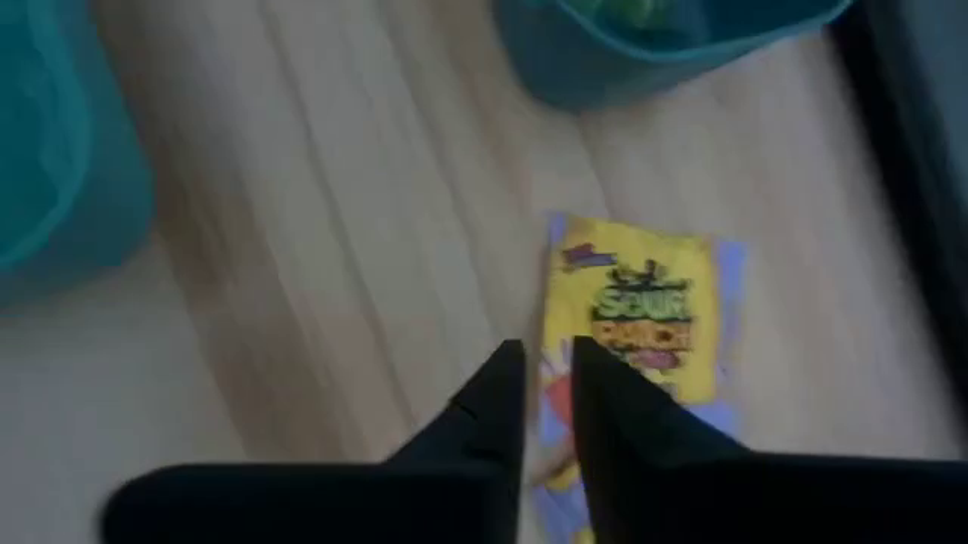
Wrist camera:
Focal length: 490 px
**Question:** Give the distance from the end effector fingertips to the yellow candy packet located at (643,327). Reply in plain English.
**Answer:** I estimate 8.4 cm.

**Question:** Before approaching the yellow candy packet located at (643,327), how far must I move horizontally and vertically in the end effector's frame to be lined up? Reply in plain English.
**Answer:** You'd move 4.6 cm to the right and 2.5 cm down.

